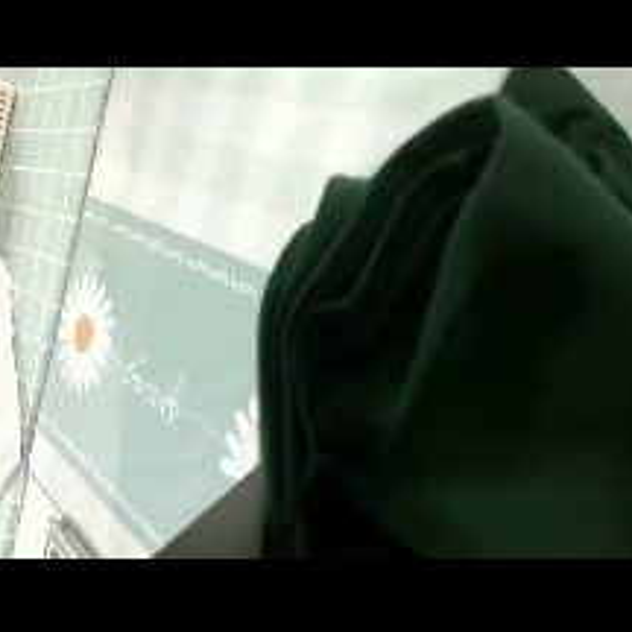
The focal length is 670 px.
- Find the distance between the spot at (162, 329) and the camera. In cm, please. Leave out the unit.
= 59.9
- Is the spot at (92, 162) farther from the camera than the spot at (179, 247), or is it the other way around?
= spot at (92, 162)
- Depth estimate for the spot at (185, 256), please. In cm, please. Leave out the unit.
= 58.1
- depth from camera for the spot at (156, 522)
In cm, please. Leave out the unit.
= 58.0
- Tell me the distance from the viewpoint to the spot at (112, 437). In cm, please. Leave out the unit.
= 65.1
- what depth is the spot at (127, 460) at
In cm, please. Leave out the unit.
= 62.7
